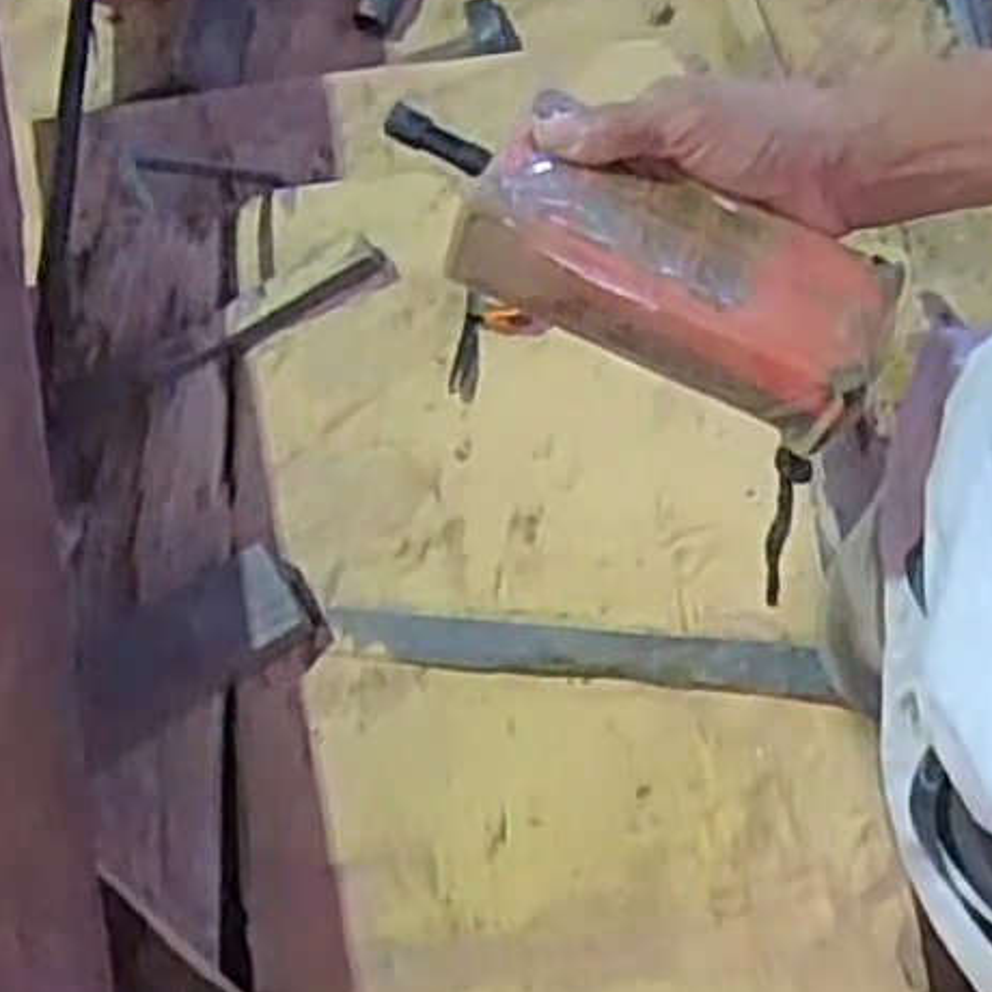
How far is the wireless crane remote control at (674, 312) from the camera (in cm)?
52.0
